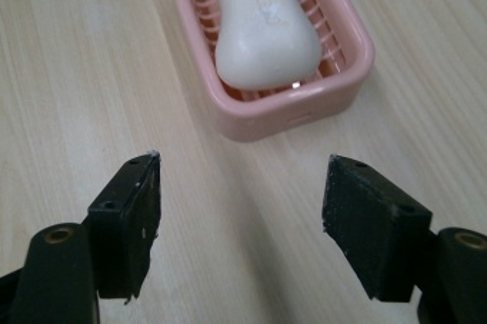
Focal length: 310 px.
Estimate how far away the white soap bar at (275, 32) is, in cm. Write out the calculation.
Physical span ≈ 4.3 cm
Edges: (219, 37), (313, 29)
Apparent span = √((313 − 219)² + (37 − 29)²) = 94 px
Distance = focal length × physical span / apparent span = 310 × 4.3 / 94 = 14.2 cm
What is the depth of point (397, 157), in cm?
16.4
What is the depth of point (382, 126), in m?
0.169
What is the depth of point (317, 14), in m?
0.170
